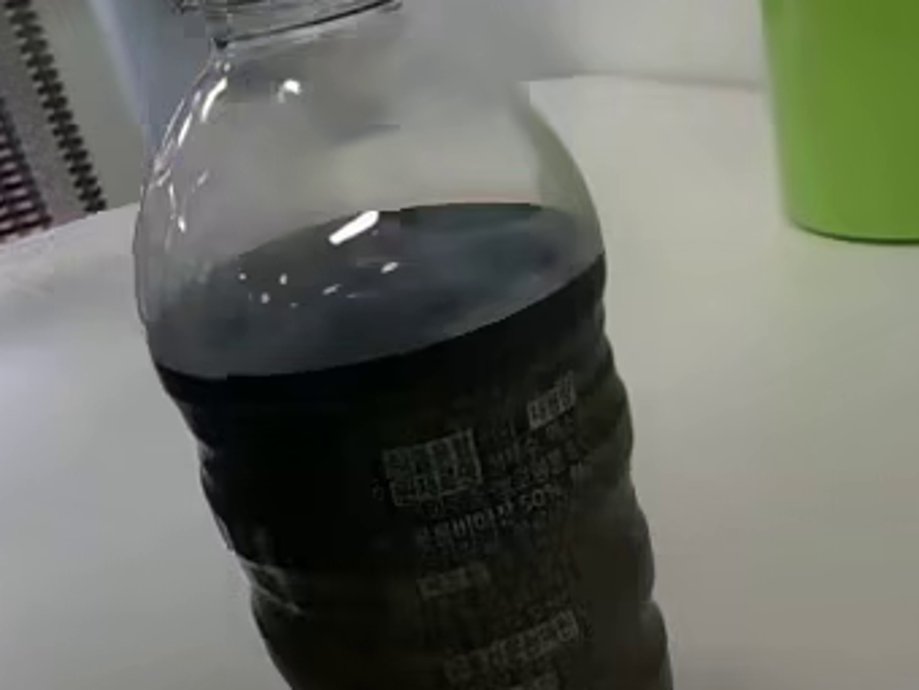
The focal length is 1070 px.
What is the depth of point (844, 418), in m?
0.337
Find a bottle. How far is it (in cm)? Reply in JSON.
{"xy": [382, 336], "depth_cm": 13.3}
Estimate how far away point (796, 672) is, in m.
0.240
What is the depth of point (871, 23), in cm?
41.7
